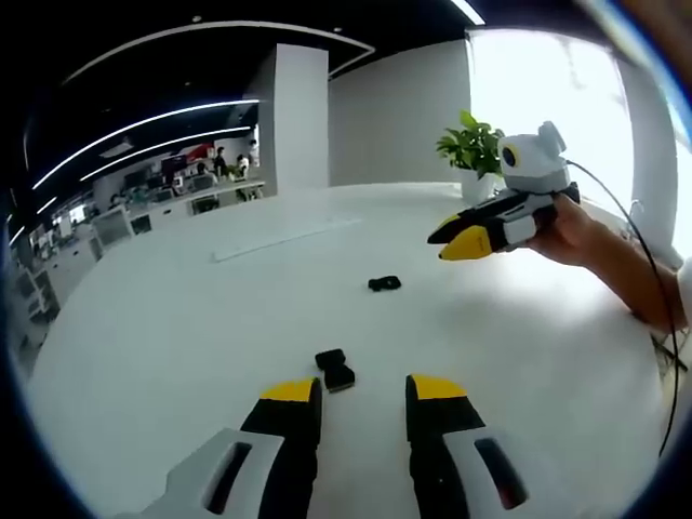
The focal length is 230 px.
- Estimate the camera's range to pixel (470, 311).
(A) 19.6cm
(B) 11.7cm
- A
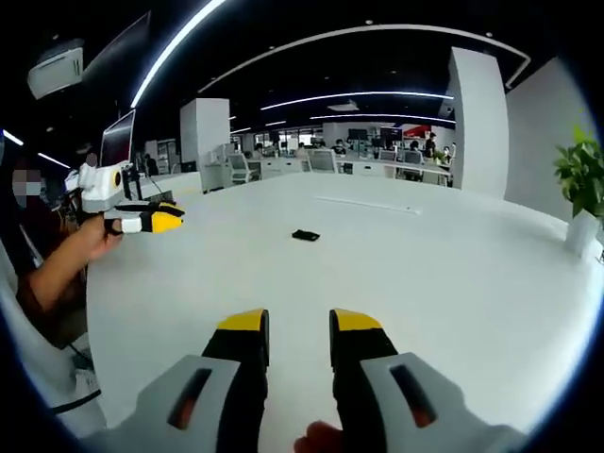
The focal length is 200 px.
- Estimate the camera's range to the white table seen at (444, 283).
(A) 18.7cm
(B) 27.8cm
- A
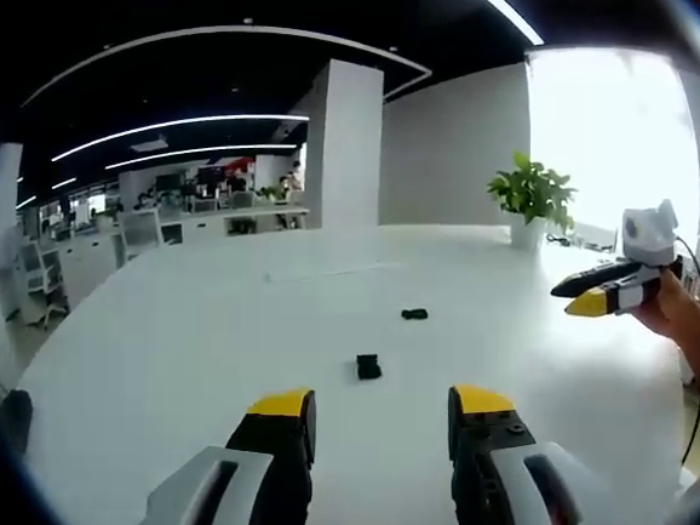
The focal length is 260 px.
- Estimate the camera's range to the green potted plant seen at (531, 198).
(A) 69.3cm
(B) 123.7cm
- A
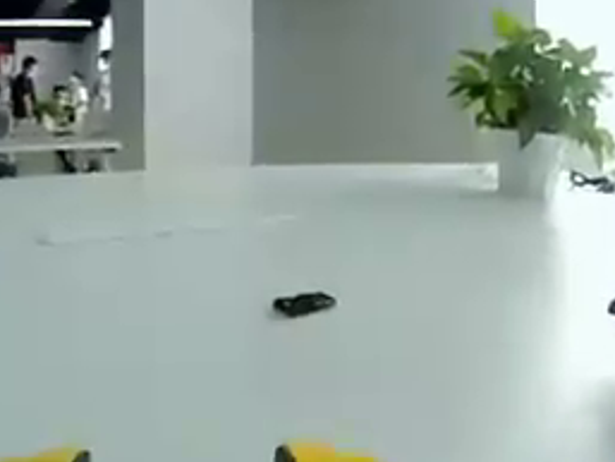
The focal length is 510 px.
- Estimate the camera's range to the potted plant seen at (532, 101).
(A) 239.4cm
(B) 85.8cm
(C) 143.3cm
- B
